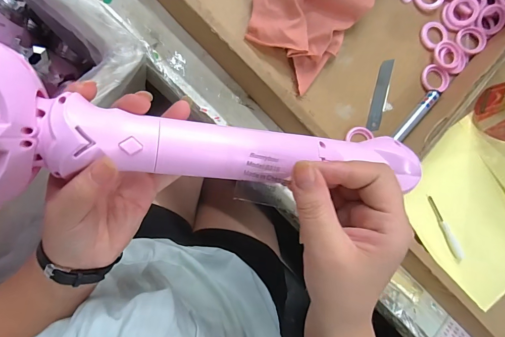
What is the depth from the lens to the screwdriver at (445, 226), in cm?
40.9
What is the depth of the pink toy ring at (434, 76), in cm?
42.4
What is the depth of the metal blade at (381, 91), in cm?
41.7
